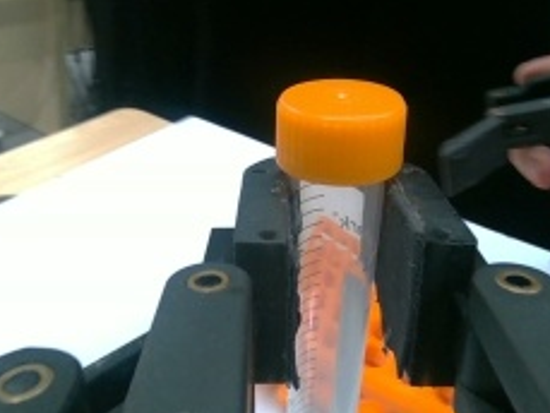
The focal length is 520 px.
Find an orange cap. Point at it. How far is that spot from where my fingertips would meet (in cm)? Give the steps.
Where the fingertips would meet: at (324, 204), depth: about 11.2 cm
Orange cap: at (339, 116), depth: about 8.5 cm
Forward = object depth - fingertip depth = 8.5 - 11.2 = -2.7 cm
Right of the fingertips: about 0.0 cm
Down from the fingertips: about -1.5 cm
Total distance = sqrt(forward^2 + right^2 + down^2) = sqrt((-2.7)^2 + 0.0^2 + (-1.5)^2) = 3.1 cm
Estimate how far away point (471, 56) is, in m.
0.99
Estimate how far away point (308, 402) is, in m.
0.10
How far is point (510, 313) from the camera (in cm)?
6.5
